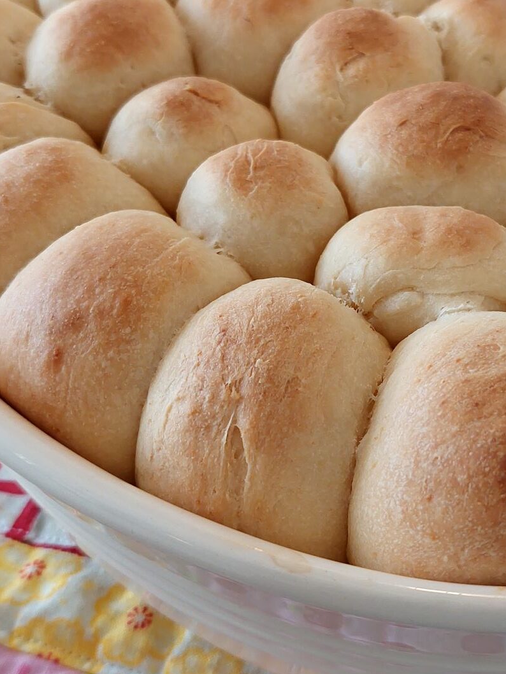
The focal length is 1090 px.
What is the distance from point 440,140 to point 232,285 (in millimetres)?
89

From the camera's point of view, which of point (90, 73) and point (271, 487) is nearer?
point (271, 487)

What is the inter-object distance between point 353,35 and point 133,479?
0.19 m

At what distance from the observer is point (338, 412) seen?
0.33 meters

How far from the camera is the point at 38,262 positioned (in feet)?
1.22

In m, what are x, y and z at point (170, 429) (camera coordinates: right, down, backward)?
(-0.02, 0.03, -0.33)

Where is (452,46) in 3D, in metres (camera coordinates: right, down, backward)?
(0.08, -0.12, -0.44)

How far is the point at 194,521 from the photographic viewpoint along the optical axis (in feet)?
1.00

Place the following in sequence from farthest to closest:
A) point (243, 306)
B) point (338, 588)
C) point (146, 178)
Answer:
point (146, 178) > point (243, 306) > point (338, 588)

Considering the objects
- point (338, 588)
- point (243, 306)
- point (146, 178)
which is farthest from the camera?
point (146, 178)

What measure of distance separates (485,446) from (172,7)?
26cm

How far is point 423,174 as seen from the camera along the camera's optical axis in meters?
0.37

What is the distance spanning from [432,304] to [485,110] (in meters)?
0.08

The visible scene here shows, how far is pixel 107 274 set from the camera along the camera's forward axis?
0.36 meters

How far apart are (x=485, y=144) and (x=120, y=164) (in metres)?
0.14

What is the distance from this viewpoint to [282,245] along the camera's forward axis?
0.37 metres

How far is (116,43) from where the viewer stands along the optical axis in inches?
17.1

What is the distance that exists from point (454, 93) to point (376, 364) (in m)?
0.11

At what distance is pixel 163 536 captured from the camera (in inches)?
12.1

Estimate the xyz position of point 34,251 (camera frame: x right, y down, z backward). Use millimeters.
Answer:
(-77, -30, -388)

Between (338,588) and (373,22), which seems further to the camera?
(373,22)

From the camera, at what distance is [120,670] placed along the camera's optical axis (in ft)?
1.39

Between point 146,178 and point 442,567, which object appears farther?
point 146,178
